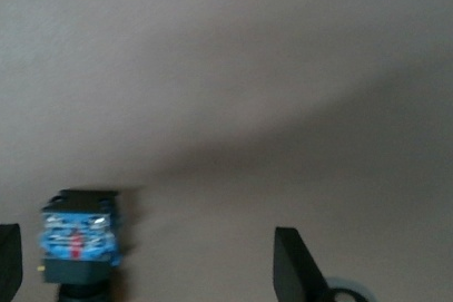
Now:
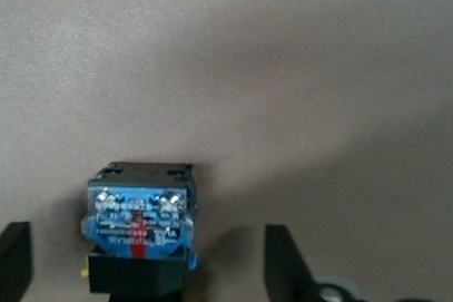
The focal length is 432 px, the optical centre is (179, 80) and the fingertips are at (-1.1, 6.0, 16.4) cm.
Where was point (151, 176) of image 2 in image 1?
[87, 204]
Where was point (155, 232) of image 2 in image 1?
[87, 242]
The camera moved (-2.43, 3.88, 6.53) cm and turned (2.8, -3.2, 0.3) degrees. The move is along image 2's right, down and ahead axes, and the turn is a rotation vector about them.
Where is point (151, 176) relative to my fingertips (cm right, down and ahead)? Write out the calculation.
Same point in image 1: (87, 204)
Lens distortion: small
Without the rotation = (87, 204) rotated by (-2.8, 3.2, -0.3) degrees = (111, 226)
Shift in y = 226 - 176 = 50 px
Pixels from centre = 226 - 80 = 146 px
Depth = (focal length * move down - pixels from centre * move ahead) / shift = (432 * 3.88 - 146 * 6.53) / 50 = (1676.16 - 953.38) / 50 = 722.78 / 50 = 14.5 cm
Right of the camera = (x - centre x) * depth / focal length = (151 - 179) * 14.5 / 432 = -0.9 cm
Down from the camera = (y - centre y) * depth / focal length = (176 - 80) * 14.5 / 432 = 3.2 cm
From the fingertips = (right, down, depth) - fingertips = (-0.9, 3.2, 14.5) - (-1.1, 6.0, 16.4) = (0.2, -2.8, -1.9) cm
Between the fingers? no
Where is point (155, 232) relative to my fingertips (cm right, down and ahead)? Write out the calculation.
Same point in image 1: (87, 242)
Lens distortion: small
Without the rotation = (87, 242) rotated by (-2.8, 3.2, -0.3) degrees = (111, 265)
Shift in x = 111 - 155 = -44 px
Pixels from centre = 111 - 179 = -68 px
Depth = (focal length * move right - pixels from centre * move ahead) / shift = (432 * (-2.43) - (-68) * 6.53) / (-44) = (-1049.76 - (-444.04)) / (-44) = -605.72 / (-44) = 13.8 cm
Right of the camera = (x - centre x) * depth / focal length = (155 - 179) * 13.8 / 432 = -0.8 cm
Down from the camera = (y - centre y) * depth / focal length = (232 - 80) * 13.8 / 432 = 4.9 cm
From the fingertips = (right, down, depth) - fingertips = (-0.8, 4.9, 13.8) - (-1.1, 6.0, 16.4) = (0.3, -1.1, -2.6) cm
Between the fingers? maybe
